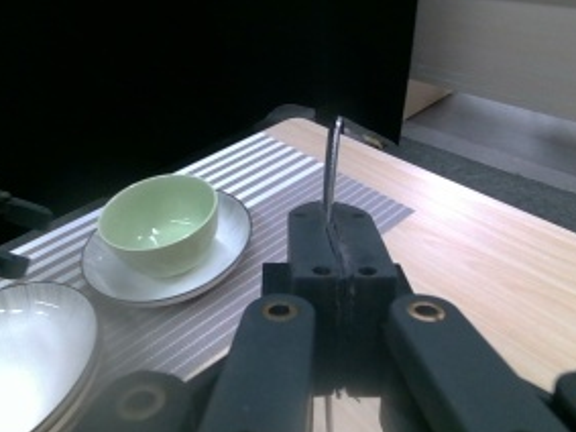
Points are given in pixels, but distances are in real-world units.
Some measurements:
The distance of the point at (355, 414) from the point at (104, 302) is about 10.7 inches.
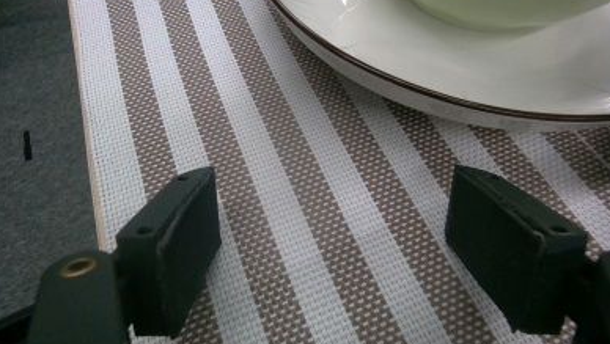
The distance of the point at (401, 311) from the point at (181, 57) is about 4.9 inches.
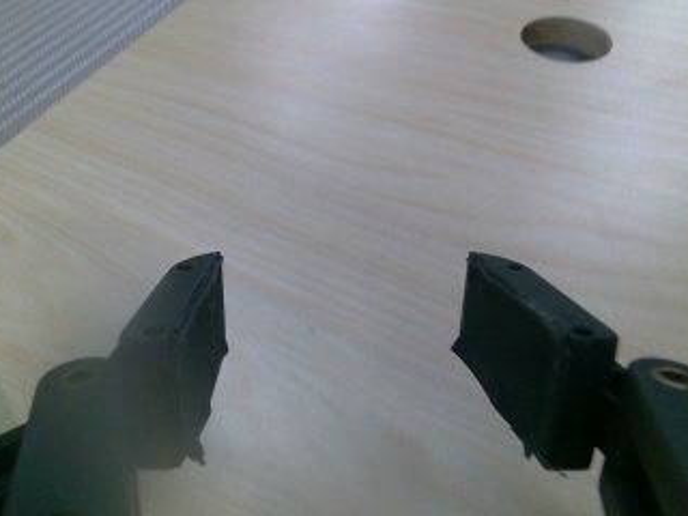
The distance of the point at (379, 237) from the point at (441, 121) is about 3.2 inches.
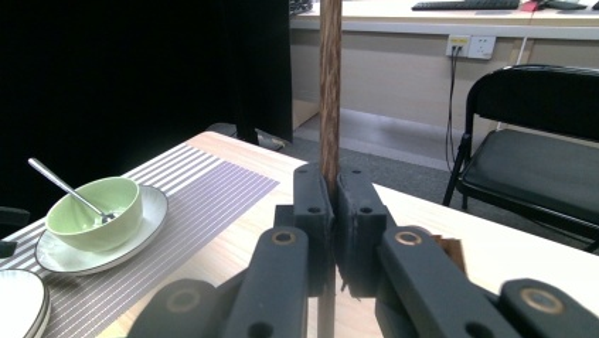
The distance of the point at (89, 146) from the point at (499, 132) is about 65.8 inches.
